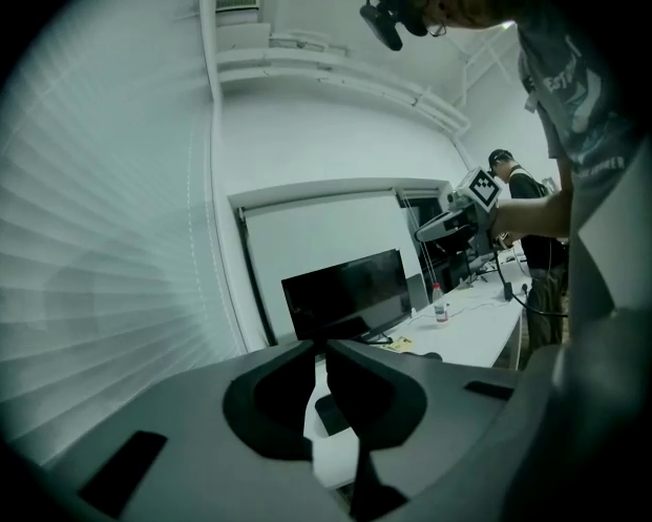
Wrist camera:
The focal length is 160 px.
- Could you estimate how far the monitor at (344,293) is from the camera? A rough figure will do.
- 27 inches
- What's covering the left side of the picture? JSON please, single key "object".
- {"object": "window blinds"}
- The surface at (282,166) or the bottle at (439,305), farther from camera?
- the surface at (282,166)
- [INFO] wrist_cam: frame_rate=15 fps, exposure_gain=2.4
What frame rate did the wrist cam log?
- 15 fps
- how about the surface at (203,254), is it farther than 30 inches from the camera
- no
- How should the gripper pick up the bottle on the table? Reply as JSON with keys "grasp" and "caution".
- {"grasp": "close the jaws around the sides of the body, keeping it upright", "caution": "use light force so it doesn't crush or tip, and stay clear of the cables nearby"}
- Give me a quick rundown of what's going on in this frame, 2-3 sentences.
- A wide-angle view over dark gripper jaws shows a bright room with white walls, window blinds and a long white table. Someone in a printed T-shirt stands close on the right, near a handheld device with a square black-and-white marker on it. Another person in a dark cap stands further back by the table.
